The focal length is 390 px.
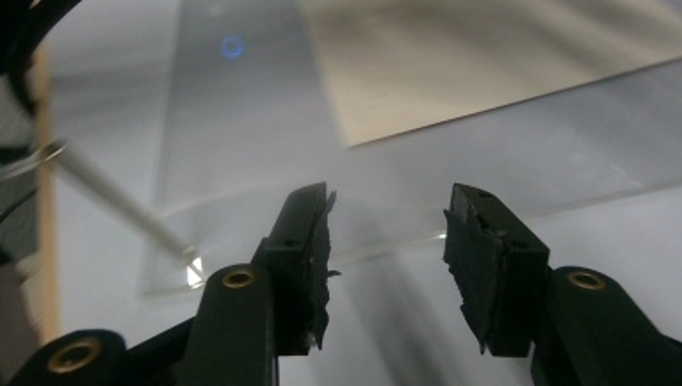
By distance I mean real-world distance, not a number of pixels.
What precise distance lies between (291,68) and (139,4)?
15.0cm

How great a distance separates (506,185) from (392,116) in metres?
0.063

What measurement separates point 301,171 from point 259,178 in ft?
0.065

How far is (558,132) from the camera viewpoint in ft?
0.551

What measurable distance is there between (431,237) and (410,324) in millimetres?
35

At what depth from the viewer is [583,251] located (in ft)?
0.447

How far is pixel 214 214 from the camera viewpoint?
0.169 meters

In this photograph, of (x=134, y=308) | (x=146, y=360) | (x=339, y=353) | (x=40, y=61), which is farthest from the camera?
(x=40, y=61)

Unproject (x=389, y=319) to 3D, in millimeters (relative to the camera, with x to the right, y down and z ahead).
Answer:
(17, 44, 133)

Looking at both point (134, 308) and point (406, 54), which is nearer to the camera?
point (134, 308)

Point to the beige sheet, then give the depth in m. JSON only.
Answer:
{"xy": [499, 61], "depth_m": 0.200}

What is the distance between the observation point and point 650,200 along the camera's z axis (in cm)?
14.3

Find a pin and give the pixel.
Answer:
[123,207]

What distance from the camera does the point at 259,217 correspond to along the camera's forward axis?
0.165m

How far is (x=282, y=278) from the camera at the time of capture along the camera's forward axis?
74 mm

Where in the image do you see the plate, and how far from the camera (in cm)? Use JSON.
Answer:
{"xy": [241, 146], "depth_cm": 19.0}

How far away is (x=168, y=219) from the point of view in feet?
0.562

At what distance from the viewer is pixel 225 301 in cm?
6.5

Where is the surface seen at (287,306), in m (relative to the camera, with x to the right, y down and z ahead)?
(-0.010, 0.022, 0.075)

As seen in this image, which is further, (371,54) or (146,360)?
(371,54)
